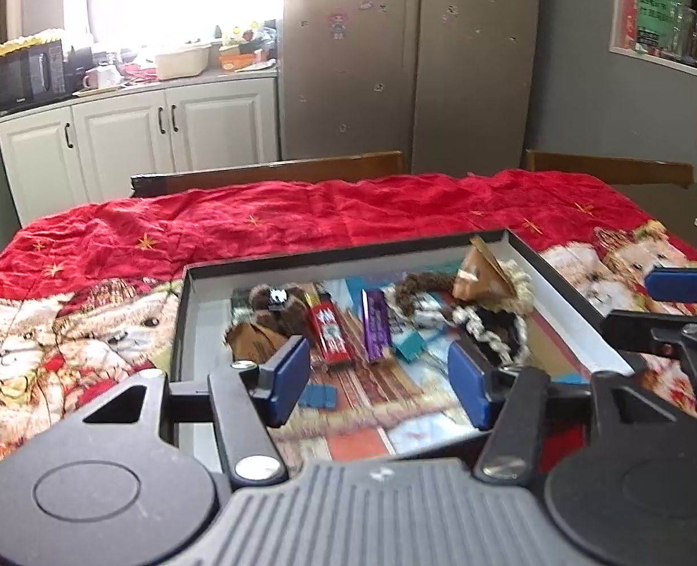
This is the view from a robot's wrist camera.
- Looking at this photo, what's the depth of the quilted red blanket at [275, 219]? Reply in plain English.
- I'd say 50.0 cm.
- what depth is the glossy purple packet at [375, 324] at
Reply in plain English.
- The glossy purple packet at [375, 324] sits about 33.2 cm away.
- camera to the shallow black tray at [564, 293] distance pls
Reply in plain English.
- Depth: 33.8 cm.
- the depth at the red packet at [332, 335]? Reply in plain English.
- 32.1 cm.
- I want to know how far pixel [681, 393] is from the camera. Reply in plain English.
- 26.2 cm or so.
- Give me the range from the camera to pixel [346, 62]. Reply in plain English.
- Around 121.7 cm.
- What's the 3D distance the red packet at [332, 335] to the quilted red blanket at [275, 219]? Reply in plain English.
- I get 22.6 cm.
